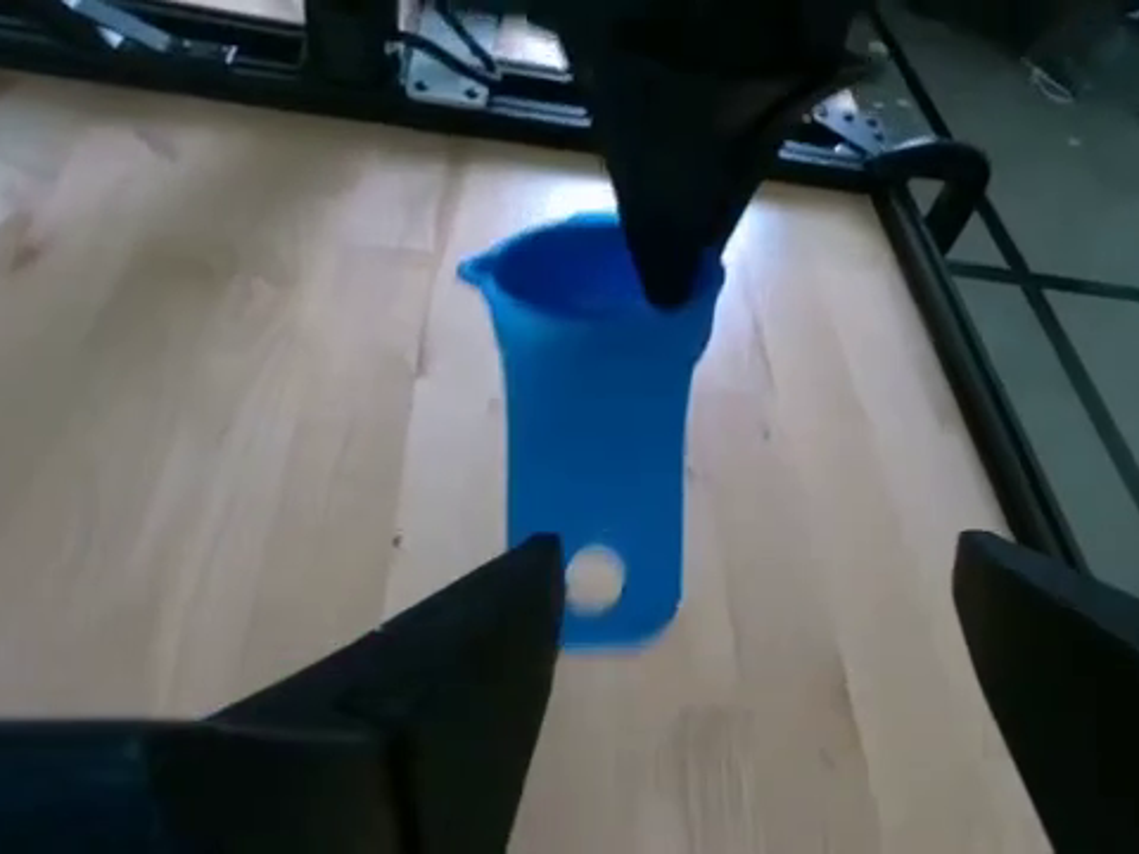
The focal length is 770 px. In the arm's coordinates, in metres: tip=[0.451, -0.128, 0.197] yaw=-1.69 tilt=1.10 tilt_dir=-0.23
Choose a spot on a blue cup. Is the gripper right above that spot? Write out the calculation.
Blue cup: at (596, 352)
Spot straight below the gripper: below the picture
Error right in the picture ~ -0.024 m
Error up in the picture ~ 0.060 m
Picture right, in the arm's axes = (cos(yaw), sin(yaw)) = (cos(-1.69), sin(-1.69)) = (-0.119, -0.993)
Picture up, in the arm's axes = (-sin(yaw), cos(yaw)) = (0.993, -0.119)
Move = error right * picture right + error up * picture up = -0.024 * (-0.119, -0.993) + 0.060 * (0.993, -0.119) = (0.062, 0.017) m
Goal = tip + move = (0.451, -0.128) + (0.062, 0.017) = (0.513, -0.111) m
Distance to move = sqrt(0.062**2 + 0.017**2) = 0.064 m
Lined up (within 0.02 m)? 0.064 >= 0.02, so no
